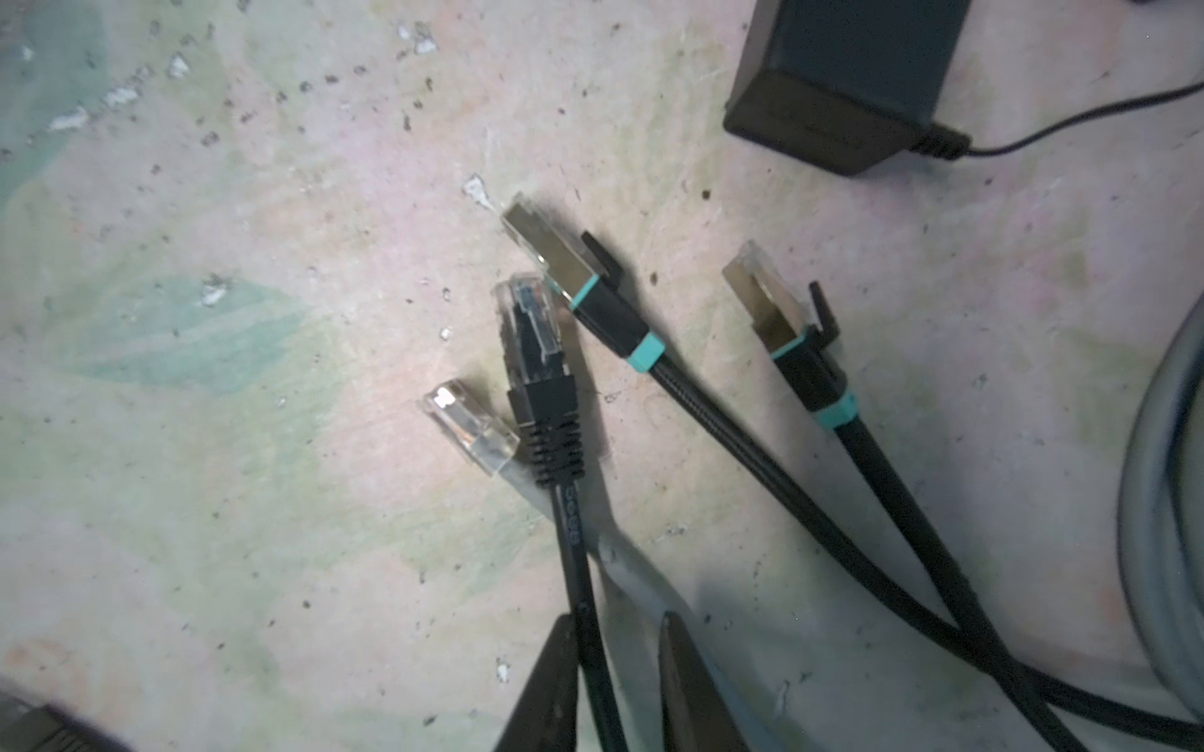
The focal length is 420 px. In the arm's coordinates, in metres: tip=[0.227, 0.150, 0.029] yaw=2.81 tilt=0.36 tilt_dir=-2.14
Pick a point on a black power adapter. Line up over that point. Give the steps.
Black power adapter: at (842, 69)
Going straight down, the gripper lands at: (601, 589)
Gap right in the image: about 0.042 m
Gap up in the image: about 0.106 m
Image right, in the arm's axes = (cos(yaw), sin(yaw)) = (cos(2.81), sin(2.81)) = (-0.946, 0.326)
Image up, in the arm's axes = (-sin(yaw), cos(yaw)) = (-0.326, -0.946)
Move = gap right * image right + gap up * image up = 0.042 * (-0.946, 0.326) + 0.106 * (-0.326, -0.946) = (-0.074, -0.087) m
Target = tip + move = (0.227, 0.150) + (-0.074, -0.087) = (0.153, 0.063) m
Distance to move = sqrt((-0.074)^2 + (-0.087)^2) = 0.114 m
Lined up to begin with (within 0.02 m)? 0.114 >= 0.02, so no
